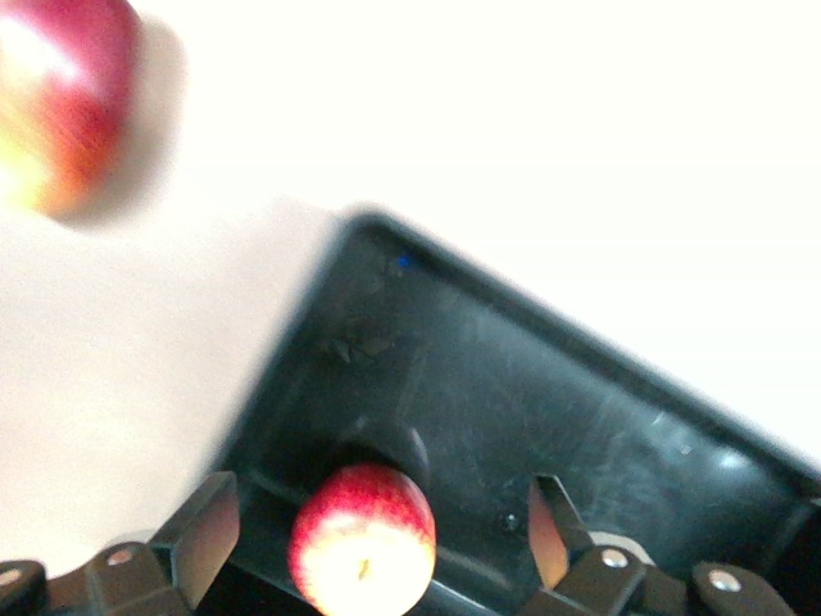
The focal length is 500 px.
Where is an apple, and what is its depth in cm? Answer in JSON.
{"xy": [364, 539], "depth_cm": 23.4}
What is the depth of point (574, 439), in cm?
29.4
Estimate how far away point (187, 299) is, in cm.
28.7
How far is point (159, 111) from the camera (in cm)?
27.1
